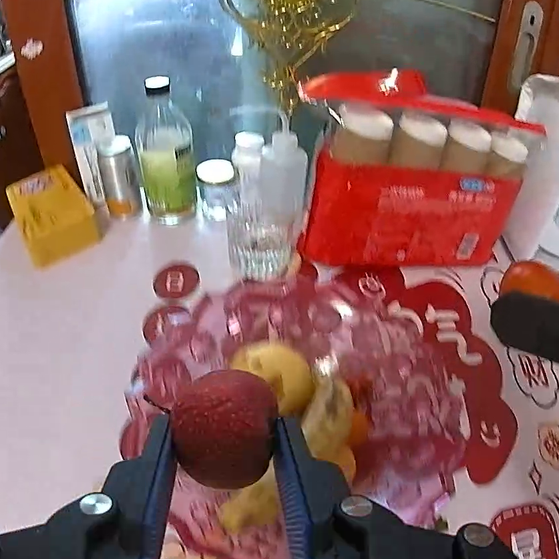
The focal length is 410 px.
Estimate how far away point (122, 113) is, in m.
0.55
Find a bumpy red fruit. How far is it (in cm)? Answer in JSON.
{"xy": [222, 416], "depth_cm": 10.6}
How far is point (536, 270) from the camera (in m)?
0.11
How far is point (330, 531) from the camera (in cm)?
7.4
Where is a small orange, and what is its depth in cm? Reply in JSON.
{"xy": [530, 278], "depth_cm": 11.0}
